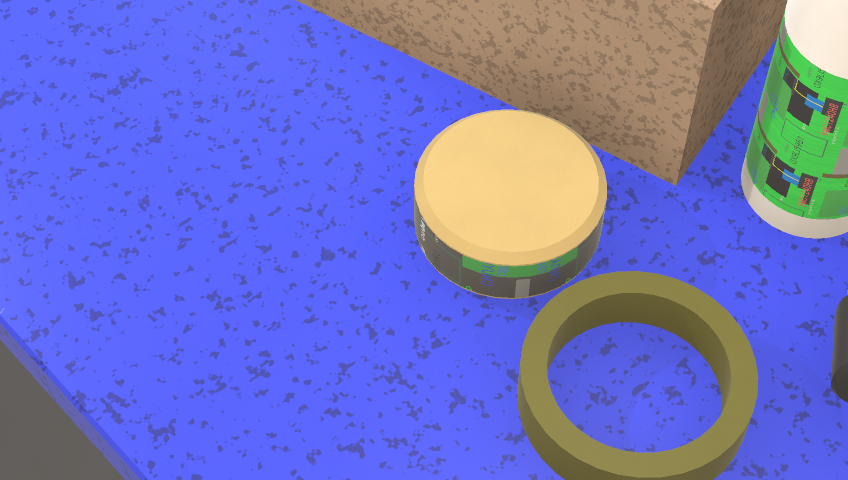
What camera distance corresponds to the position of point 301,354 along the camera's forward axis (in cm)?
71.1

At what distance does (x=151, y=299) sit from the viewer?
0.73 m

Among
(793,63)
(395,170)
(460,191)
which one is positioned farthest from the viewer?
(395,170)

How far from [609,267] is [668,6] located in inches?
4.92

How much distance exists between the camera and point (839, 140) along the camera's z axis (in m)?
0.69

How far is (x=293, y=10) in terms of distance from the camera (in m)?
0.82

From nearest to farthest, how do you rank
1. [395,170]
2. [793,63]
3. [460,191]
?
[793,63] < [460,191] < [395,170]

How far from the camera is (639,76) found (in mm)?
720

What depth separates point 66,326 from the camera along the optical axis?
2.357 ft

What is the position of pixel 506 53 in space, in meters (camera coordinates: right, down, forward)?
(0.038, -0.086, 0.762)

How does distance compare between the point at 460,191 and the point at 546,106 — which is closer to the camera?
the point at 460,191

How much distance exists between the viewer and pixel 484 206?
71.3cm

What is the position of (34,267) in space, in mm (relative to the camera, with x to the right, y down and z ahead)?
(-174, 12, 736)

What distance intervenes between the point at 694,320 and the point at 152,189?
0.26 metres

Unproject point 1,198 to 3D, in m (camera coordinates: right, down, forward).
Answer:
(-0.195, -0.019, 0.757)

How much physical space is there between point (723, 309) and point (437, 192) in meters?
0.13

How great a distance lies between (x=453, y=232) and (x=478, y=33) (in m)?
0.11

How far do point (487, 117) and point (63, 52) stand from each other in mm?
219

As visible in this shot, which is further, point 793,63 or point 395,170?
point 395,170

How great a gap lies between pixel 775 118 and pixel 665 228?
3.03 inches

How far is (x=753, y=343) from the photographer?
0.71 m

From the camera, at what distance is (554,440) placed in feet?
2.17
